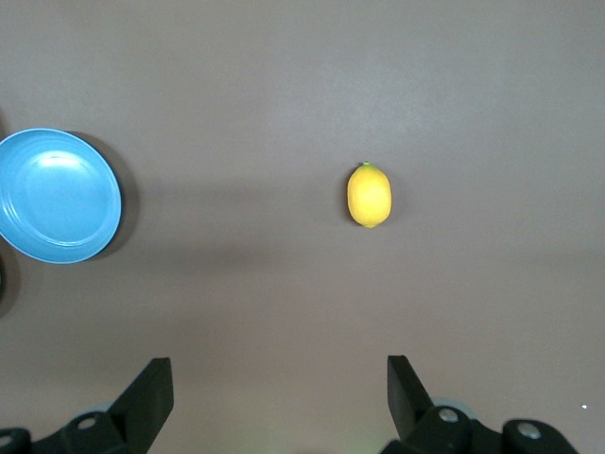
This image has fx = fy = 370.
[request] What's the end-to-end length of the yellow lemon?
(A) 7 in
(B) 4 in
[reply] (B)
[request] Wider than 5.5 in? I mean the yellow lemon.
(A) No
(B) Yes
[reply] (A)
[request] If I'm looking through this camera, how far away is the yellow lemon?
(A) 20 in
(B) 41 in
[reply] (A)
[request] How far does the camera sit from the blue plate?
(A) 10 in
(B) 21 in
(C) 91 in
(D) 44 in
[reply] (B)
